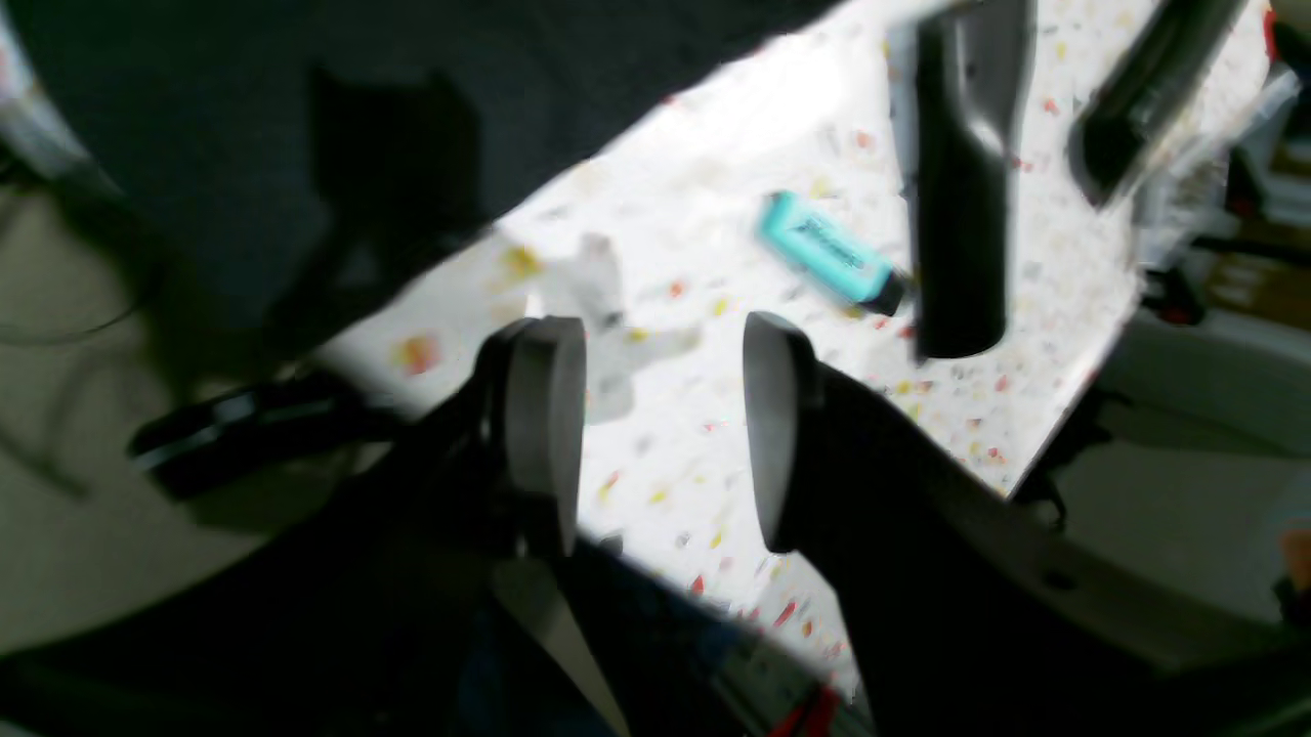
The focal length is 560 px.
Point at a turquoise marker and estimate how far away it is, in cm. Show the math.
Location: (812, 242)
Edges: (816, 277), (848, 232)
Apparent span = √((848 − 816)² + (277 − 232)²) = 55 px
True span ≈ 2.5 cm
Distance from the camera = focal length × true span / apparent span = 560 × 2.5 / 55 = 25.5 cm
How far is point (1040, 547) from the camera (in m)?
0.06
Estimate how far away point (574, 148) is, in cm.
18.6
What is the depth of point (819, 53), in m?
0.23
